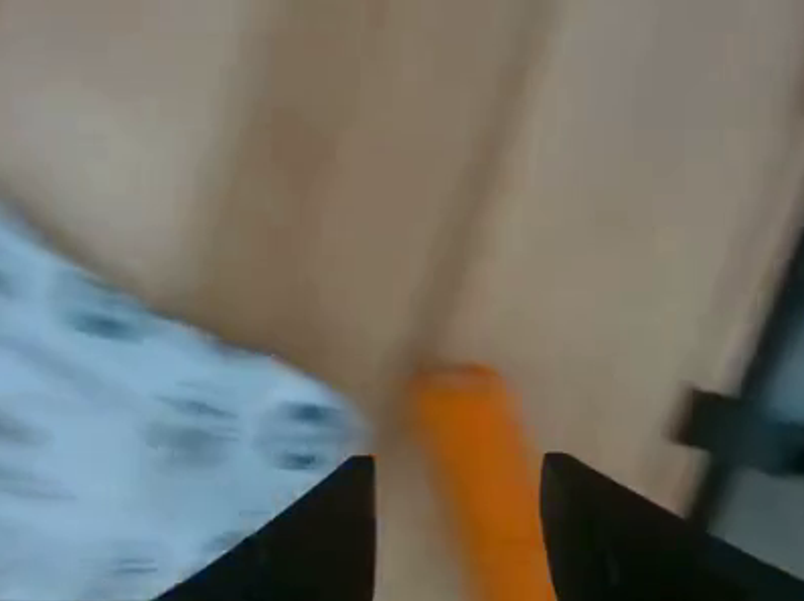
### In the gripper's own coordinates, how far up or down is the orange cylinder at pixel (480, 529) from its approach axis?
0.081 meters down

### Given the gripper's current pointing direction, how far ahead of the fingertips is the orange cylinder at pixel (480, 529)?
0.109 meters

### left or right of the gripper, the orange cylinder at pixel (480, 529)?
Right

